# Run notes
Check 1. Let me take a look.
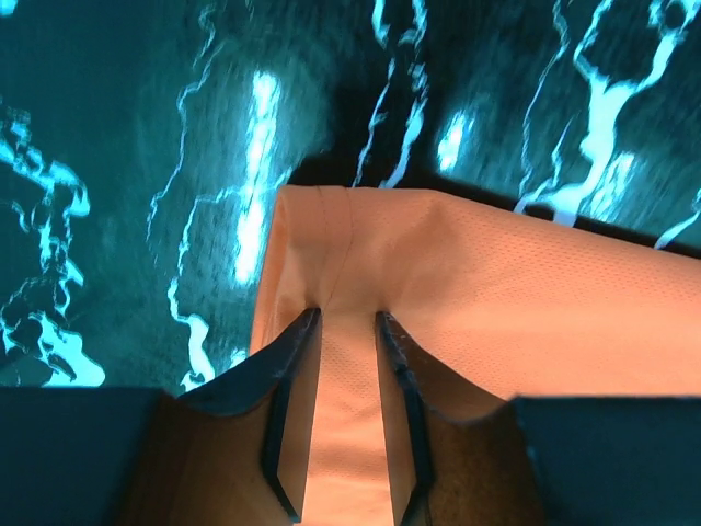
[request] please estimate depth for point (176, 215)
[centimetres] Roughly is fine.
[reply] 14 cm
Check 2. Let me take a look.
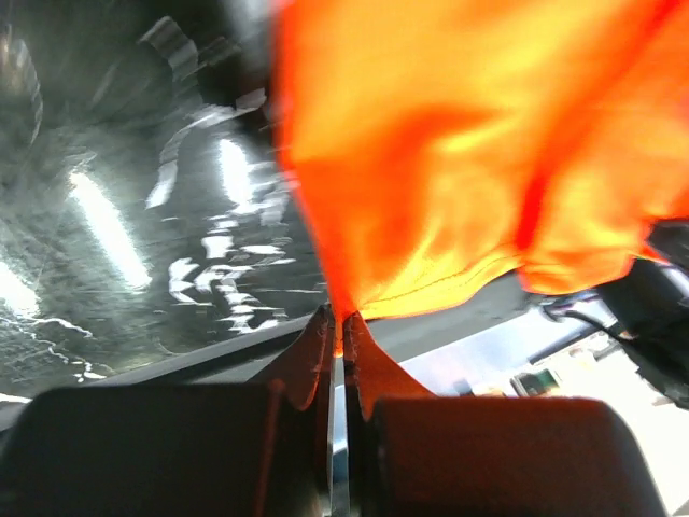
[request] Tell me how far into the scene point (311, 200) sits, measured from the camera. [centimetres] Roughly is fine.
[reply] 15 cm
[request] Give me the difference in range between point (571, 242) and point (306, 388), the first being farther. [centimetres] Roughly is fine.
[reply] 11 cm
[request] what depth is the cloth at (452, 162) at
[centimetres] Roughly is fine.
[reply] 15 cm
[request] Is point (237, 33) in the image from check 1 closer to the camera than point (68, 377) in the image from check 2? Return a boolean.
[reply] True
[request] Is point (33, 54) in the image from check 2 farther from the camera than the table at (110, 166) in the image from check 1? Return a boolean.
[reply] False
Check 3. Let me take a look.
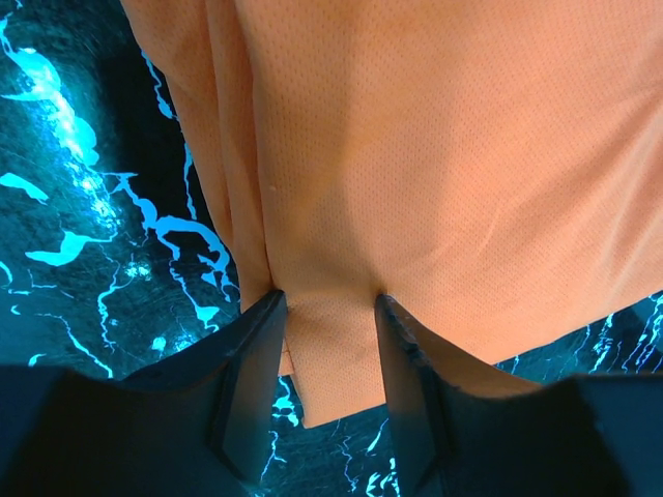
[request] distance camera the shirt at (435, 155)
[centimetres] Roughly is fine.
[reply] 12 cm
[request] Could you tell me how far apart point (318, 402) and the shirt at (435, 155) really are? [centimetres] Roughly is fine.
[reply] 11 cm
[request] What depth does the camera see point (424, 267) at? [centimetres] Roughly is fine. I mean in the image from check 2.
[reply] 19 cm
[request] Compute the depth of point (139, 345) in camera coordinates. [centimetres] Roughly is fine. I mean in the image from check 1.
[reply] 17 cm
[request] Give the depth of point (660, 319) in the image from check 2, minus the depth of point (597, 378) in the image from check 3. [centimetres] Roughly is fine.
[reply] 33 cm
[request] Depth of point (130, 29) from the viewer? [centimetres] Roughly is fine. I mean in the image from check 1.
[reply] 11 cm
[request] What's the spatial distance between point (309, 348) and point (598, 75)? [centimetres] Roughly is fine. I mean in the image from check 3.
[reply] 14 cm
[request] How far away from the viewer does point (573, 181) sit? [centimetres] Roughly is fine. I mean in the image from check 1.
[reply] 12 cm
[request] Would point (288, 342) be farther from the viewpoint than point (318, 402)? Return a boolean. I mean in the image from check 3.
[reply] False
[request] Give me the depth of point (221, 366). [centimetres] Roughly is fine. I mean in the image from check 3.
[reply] 8 cm
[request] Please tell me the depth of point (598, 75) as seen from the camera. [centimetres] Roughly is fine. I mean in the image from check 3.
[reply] 13 cm
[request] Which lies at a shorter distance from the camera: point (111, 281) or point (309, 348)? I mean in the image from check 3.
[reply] Point (111, 281)
